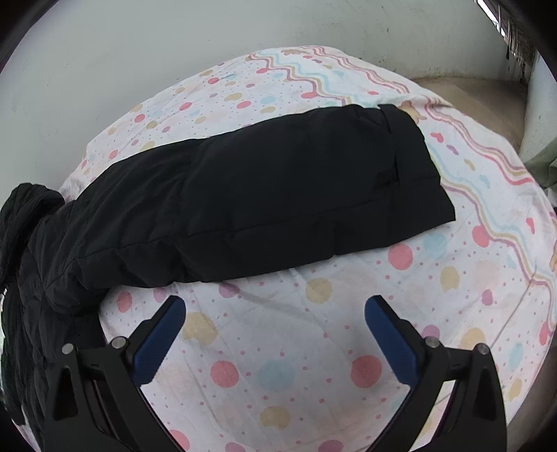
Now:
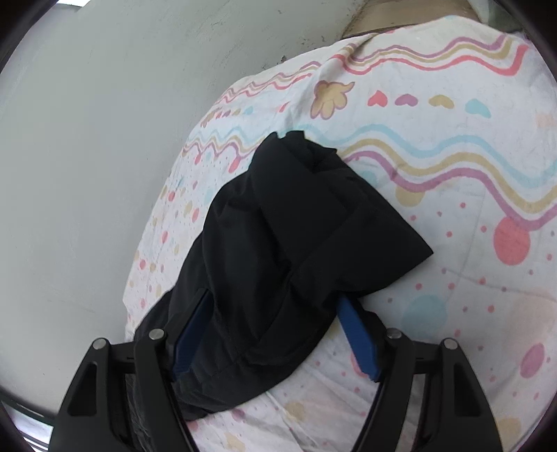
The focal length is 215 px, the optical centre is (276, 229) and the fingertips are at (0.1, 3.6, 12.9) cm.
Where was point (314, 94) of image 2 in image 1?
[401, 103]
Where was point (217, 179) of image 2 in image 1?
[284, 94]
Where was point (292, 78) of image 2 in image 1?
[383, 81]
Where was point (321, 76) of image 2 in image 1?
[411, 99]
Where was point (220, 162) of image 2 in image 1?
[291, 85]
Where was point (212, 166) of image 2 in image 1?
[279, 83]
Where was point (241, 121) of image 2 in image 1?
[329, 74]
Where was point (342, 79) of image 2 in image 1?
[419, 110]
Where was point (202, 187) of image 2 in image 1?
[260, 91]
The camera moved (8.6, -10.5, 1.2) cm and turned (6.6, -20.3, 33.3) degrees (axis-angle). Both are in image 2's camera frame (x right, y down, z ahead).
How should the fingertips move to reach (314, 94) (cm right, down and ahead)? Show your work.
In image 1: (401, 103)
Lens distortion: too large to triangulate
Depth ≈ 18.5 cm
Right of the camera ≈ 3.9 cm
Down from the camera ≈ -13.8 cm
From the fingertips = (right, down, depth) - fingertips = (3.9, -13.8, 18.5) - (0.1, 3.6, 12.9) = (3.8, -17.4, 5.6) cm
Between the fingers? no
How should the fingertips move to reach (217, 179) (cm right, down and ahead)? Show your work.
In image 1: (284, 94)
Lens distortion: too large to triangulate
Depth ≈ 28.5 cm
Right of the camera ≈ -8.2 cm
Down from the camera ≈ -6.9 cm
From the fingertips = (right, down, depth) - fingertips = (-8.2, -6.9, 28.5) - (0.1, 3.6, 12.9) = (-8.3, -10.5, 15.6) cm
Between the fingers? no
